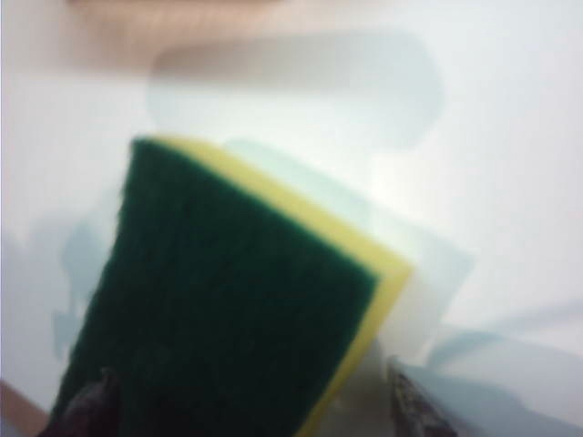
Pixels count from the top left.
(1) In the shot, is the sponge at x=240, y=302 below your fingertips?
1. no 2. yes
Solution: 1
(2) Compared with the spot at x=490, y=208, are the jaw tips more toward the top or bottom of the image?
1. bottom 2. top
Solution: 1
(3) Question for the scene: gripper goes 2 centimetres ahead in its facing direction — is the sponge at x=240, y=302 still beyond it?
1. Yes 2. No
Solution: 2
